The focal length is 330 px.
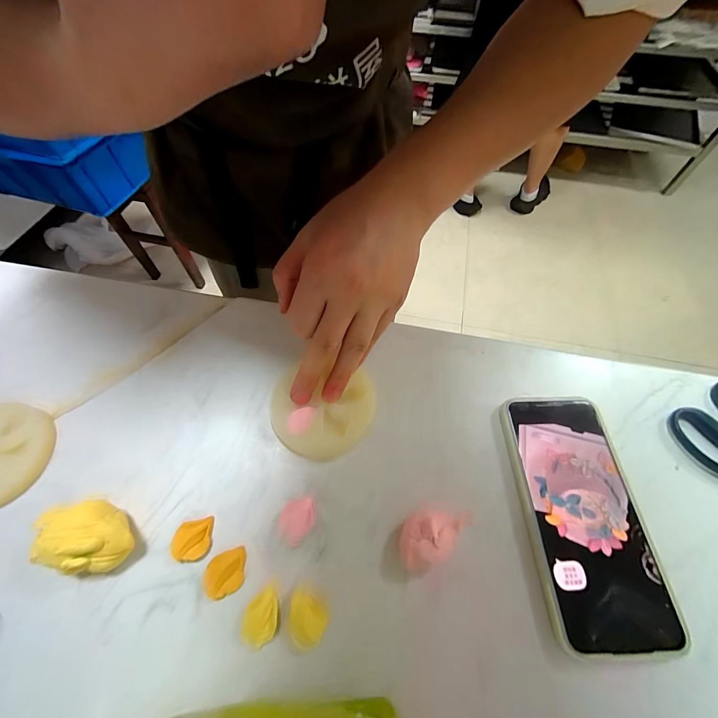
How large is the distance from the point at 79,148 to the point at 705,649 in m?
1.31

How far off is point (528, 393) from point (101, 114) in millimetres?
331

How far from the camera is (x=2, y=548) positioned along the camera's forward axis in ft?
0.73

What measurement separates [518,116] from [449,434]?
9.49 inches

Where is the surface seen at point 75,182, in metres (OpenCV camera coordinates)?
(-0.720, -0.449, 0.833)

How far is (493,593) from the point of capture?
8.41 inches

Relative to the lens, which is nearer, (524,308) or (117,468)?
(117,468)

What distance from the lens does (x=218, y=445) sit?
0.26 metres

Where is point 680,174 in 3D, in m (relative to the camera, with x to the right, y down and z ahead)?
(1.932, -1.109, 1.966)

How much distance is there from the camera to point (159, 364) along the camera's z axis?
0.956 ft

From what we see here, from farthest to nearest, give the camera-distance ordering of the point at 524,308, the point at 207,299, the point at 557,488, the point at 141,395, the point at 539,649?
the point at 524,308, the point at 207,299, the point at 141,395, the point at 557,488, the point at 539,649

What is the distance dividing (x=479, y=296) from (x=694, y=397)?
1.26m

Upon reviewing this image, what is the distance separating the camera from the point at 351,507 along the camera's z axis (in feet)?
0.77

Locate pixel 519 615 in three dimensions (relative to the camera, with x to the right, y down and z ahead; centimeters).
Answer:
(10.2, 16.3, 20.8)

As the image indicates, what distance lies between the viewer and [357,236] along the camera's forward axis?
22.0cm

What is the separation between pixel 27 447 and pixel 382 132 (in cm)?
51.5

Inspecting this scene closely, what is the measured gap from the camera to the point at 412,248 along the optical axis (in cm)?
24.2

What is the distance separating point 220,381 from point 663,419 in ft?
1.23

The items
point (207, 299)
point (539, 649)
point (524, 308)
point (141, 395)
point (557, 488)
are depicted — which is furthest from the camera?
point (524, 308)

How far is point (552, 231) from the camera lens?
1.82 metres

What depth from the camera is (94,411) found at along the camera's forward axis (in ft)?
0.89

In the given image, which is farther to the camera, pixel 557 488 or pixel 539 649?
pixel 557 488

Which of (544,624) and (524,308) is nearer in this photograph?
(544,624)
